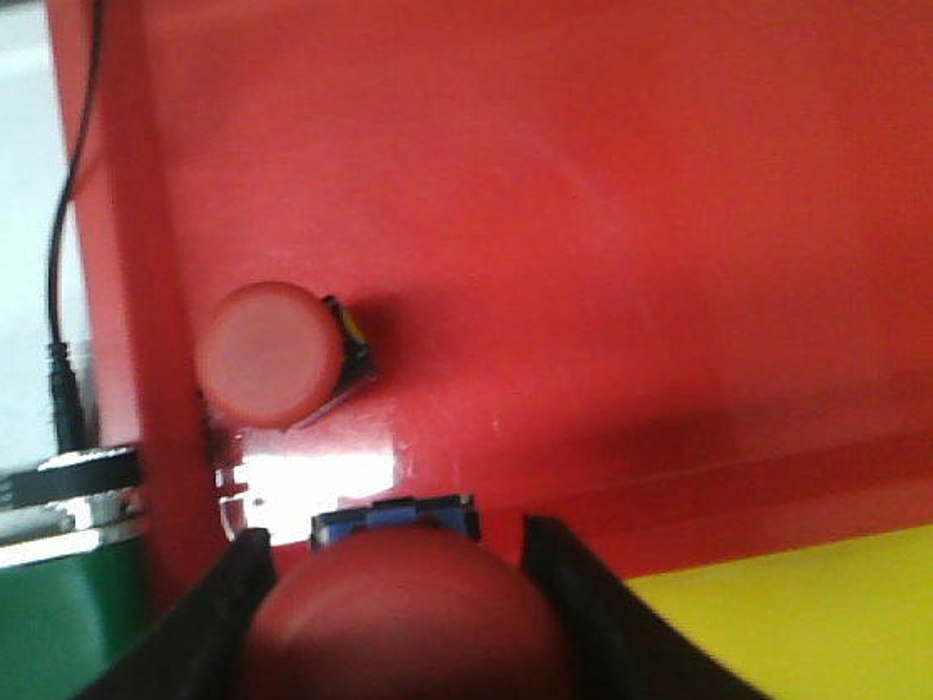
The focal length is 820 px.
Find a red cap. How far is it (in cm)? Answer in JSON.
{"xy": [270, 346], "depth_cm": 21.3}
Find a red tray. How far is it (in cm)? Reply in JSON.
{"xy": [619, 218], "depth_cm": 28.4}
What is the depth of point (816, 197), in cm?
27.8
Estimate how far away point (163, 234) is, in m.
0.286
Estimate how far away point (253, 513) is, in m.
0.282
